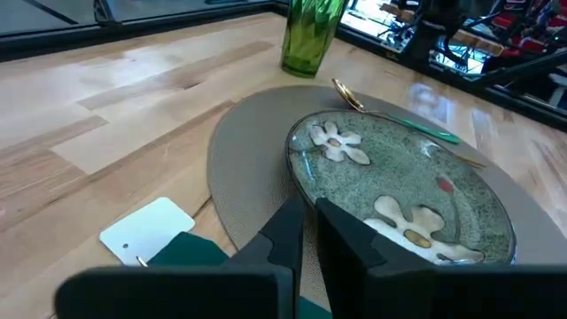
- Order the point at [264, 185] and the point at [217, 127] by distance to the camera: which is closest? Answer in a sentence.
- That's the point at [264, 185].
- Between the point at [423, 300] and the point at [436, 139], which is nearer the lens? Answer in a sentence.
- It's the point at [423, 300].
- I'd like the distance from the camera to the point at [163, 216]. [mm] Answer in a sentence.
- The depth is 198 mm.
